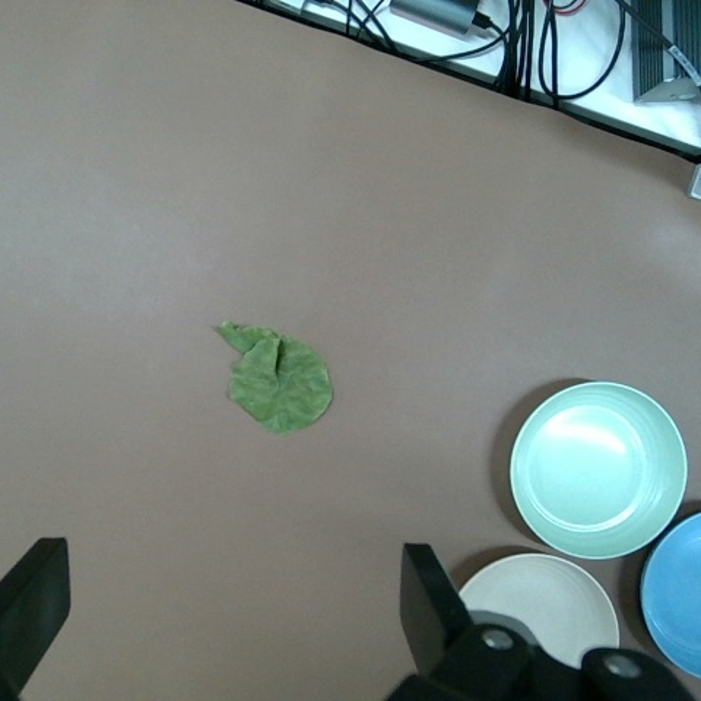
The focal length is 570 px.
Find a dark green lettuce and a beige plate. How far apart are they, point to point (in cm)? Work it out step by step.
Dark green lettuce: at (282, 384), depth ≈ 63.9 cm
Beige plate: at (538, 621), depth ≈ 63.8 cm
Gap across the image ≈ 39.6 cm
Depth gap = 63.9 - 63.8 = 0.1 cm
Straight-line distance = √(gap across the image² + depth gap²) = √(39.6² + 0.1²) = 39.6 cm
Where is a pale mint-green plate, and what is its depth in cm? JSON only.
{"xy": [598, 472], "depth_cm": 63.9}
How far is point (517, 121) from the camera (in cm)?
64.7
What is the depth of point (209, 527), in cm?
64.5
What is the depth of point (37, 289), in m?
0.640
